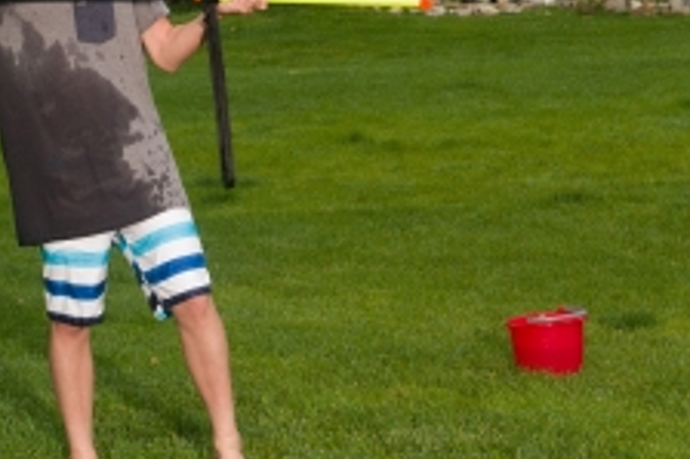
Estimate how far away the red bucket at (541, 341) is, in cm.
720.7
